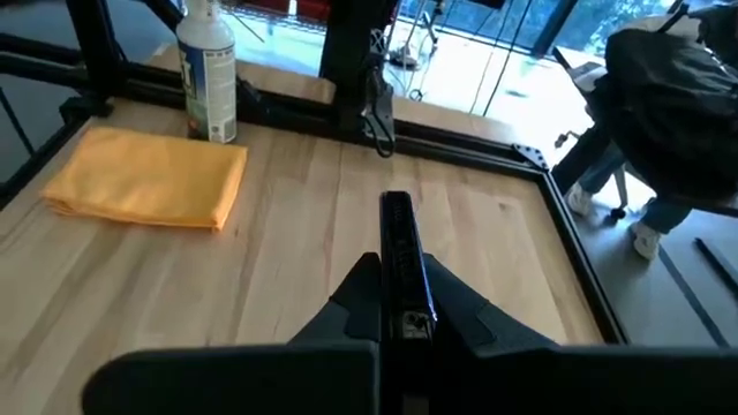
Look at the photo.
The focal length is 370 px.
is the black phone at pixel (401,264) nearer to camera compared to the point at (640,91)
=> Yes.
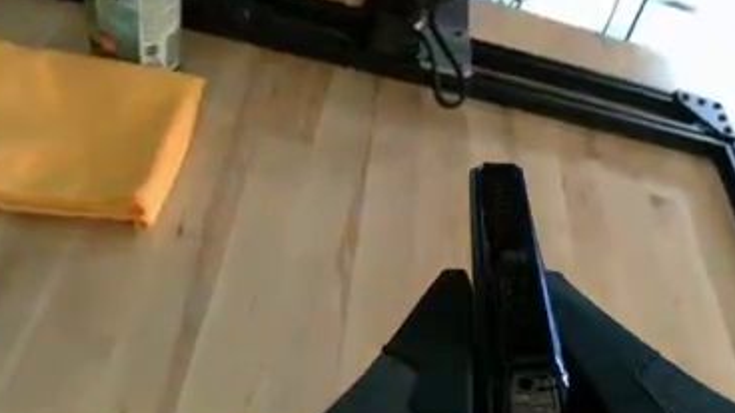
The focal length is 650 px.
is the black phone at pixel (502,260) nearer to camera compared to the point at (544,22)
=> Yes.
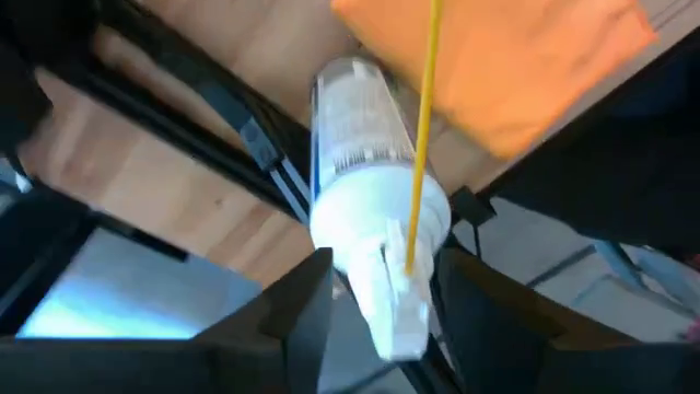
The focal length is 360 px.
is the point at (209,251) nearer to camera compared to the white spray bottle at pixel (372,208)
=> No.
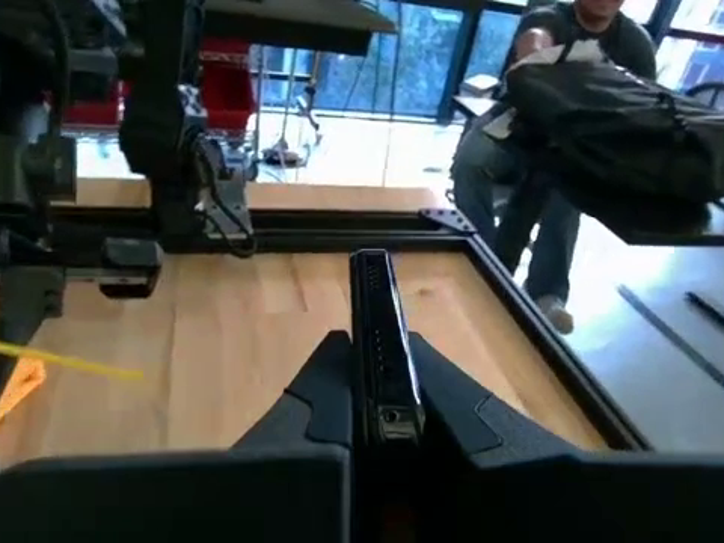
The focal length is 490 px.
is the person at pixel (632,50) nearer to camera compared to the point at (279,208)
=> No.
